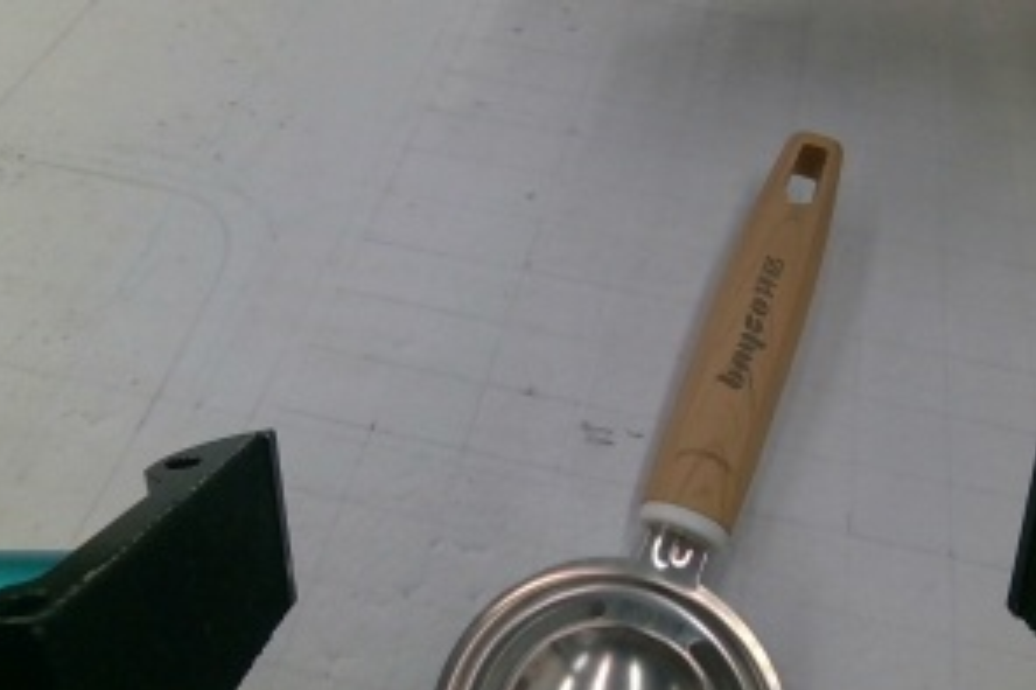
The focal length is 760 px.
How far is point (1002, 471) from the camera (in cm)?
19.2
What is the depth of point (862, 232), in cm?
23.1
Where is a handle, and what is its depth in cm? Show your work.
Position in the image: (715, 432)
Endpoints: (709, 321), (792, 349)
Size in the image = √((792 − 709)² + (349 − 321)²) = 88 px
Actual size ≈ 2.1 cm
Depth = focal length × actual size / size in the image = 760 × 2.1 / 88 = 18.1 cm
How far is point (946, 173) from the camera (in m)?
0.25
